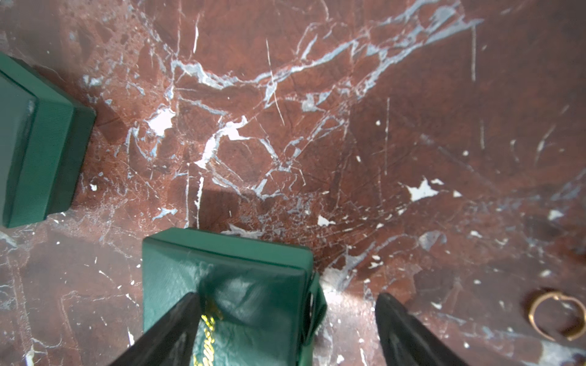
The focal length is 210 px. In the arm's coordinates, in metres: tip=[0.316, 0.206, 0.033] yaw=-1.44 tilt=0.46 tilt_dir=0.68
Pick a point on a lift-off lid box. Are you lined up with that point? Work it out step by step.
Lift-off lid box: pixel (228, 285)
Spot straight below the gripper: (286, 301)
Offset right in the image ≈ -0.024 m
Offset up in the image ≈ 0.008 m
Image right, in the arm's axes = (cos(yaw), sin(yaw)) = (cos(-1.44), sin(-1.44)) = (0.130, -0.991)
Image up, in the arm's axes = (-sin(yaw), cos(yaw)) = (0.991, 0.130)
Move = offset right × image right + offset up × image up = -0.024 × (0.130, -0.991) + 0.008 × (0.991, 0.130) = (0.005, 0.025) m
Target = tip + move = (0.316, 0.206) + (0.005, 0.025) = (0.321, 0.231) m
Length of the move = √(0.005² + 0.025²) = 0.025 m
Lined up (within 0.02 m)? 0.025 ≥ 0.02, so no
